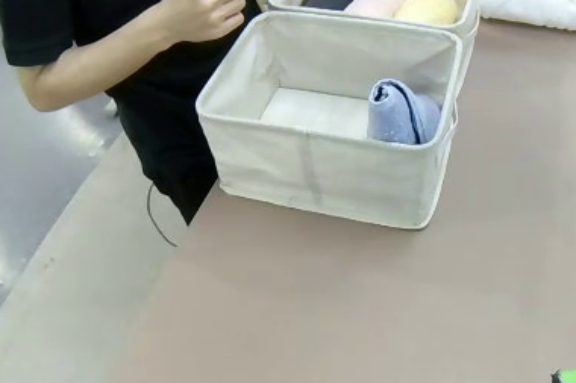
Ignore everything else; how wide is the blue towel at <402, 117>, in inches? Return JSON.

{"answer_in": 2}

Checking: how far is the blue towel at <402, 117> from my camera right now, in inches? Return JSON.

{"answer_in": 22}

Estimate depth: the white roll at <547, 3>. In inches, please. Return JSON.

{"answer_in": 33}

